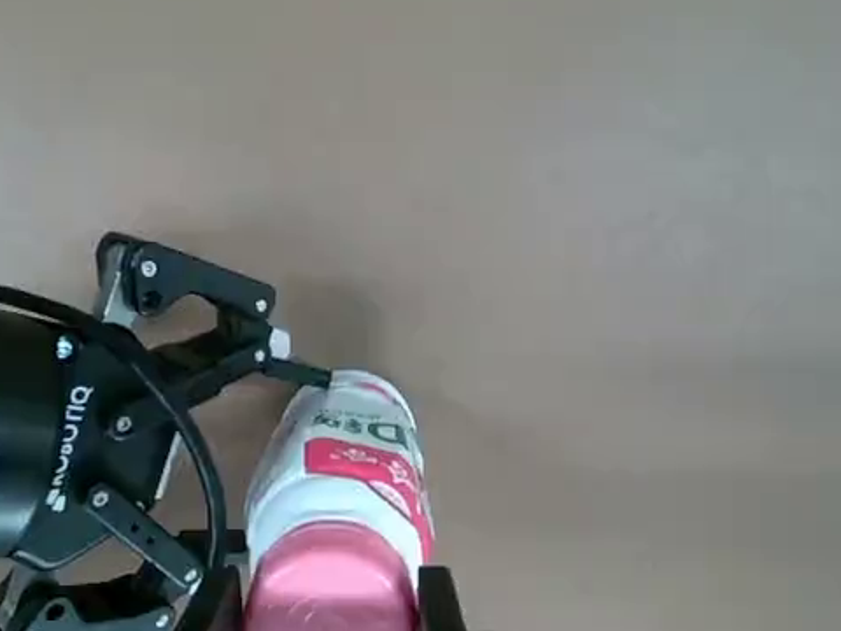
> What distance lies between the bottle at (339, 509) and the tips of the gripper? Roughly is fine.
2 cm
